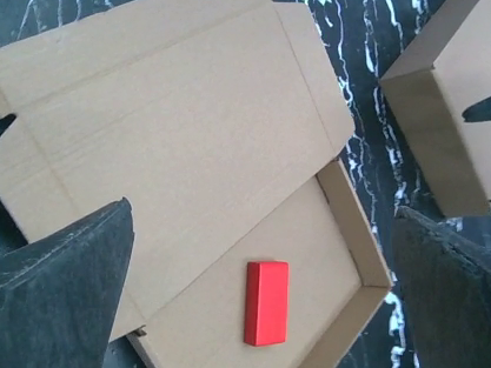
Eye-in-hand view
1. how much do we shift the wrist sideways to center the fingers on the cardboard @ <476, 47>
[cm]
22.0 centimeters right.
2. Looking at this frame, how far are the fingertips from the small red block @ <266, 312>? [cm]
20.1 centimeters.
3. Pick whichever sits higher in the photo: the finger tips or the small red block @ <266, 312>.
The finger tips.
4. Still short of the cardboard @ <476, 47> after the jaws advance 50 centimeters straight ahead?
No.
